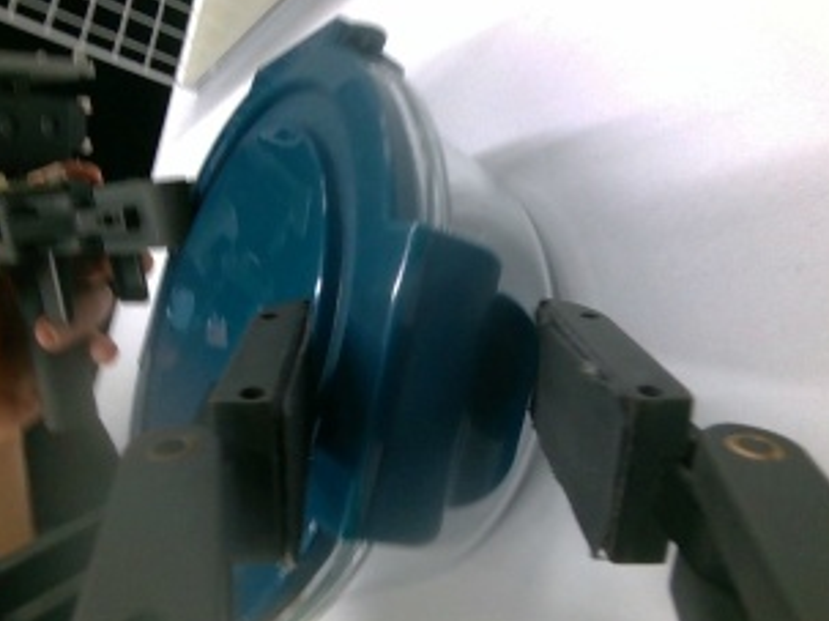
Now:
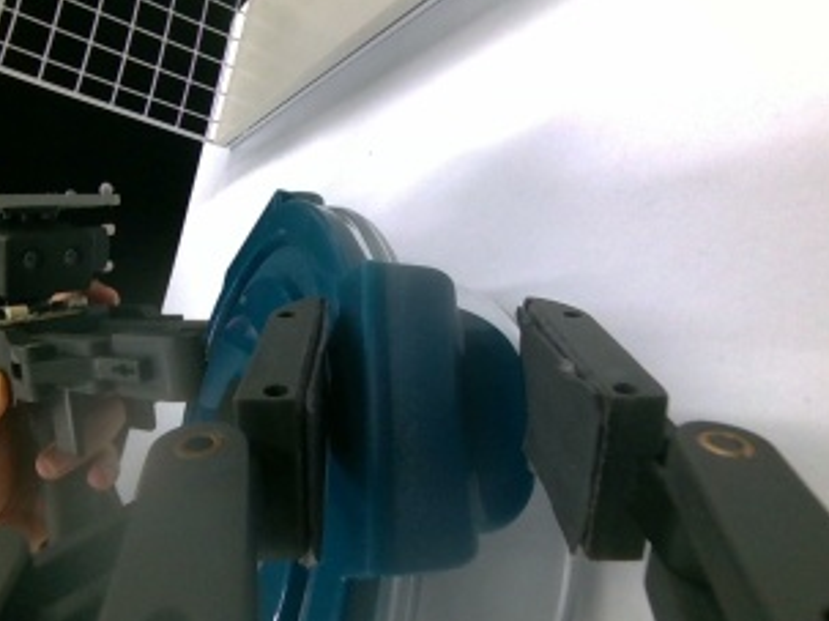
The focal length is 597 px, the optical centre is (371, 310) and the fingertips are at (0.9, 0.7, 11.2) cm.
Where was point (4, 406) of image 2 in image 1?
out of view
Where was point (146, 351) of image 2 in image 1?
[130, 199]
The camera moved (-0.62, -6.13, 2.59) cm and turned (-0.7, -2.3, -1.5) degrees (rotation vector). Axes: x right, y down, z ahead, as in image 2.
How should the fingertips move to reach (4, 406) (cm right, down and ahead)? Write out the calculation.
In image 1: out of view, so can't triangulate
Estimated depth ≈ 23.4 cm
Right of the camera = (x − centre x) × depth / focal length = (4 − 371) × 23.4 / 597 = -14.4 cm
Down from the camera = (y − centre y) × depth / focal length = (406 − 310) × 23.4 / 597 = 3.8 cm
From the fingertips = (right, down, depth) − fingertips = (-14.4, 3.8, 23.4) − (0.9, 0.7, 11.2) = (-15.3, 3.1, 12.2) cm
Is that point where the fingertips would close? no
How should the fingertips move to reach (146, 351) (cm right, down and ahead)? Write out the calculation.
In image 1: (130, 199)
Lens distortion: small
With the camera's turn undone = (130, 199) rotated by (0.7, 2.3, 1.5) degrees = (160, 187)
Shift in y = 187 − 351 = -164 px
Pixels from centre = 187 − 310 = -123 px
Depth = (focal length × move down − pixels from centre × move ahead) / shift = (597 × (-6.13) − (-123) × 2.59) / (-164) = (-3659.61 − (-318.57)) / (-164) = -3341.04 / (-164) = 20.4 cm
Right of the camera = (x − centre x) × depth / focal length = (146 − 371) × 20.4 / 597 = -7.7 cm
Down from the camera = (y − centre y) × depth / focal length = (351 − 310) × 20.4 / 597 = 1.4 cm
From the fingertips = (right, down, depth) − fingertips = (-7.7, 1.4, 20.4) − (0.9, 0.7, 11.2) = (-8.6, 0.7, 9.2) cm
Is that point where the fingertips would close? no
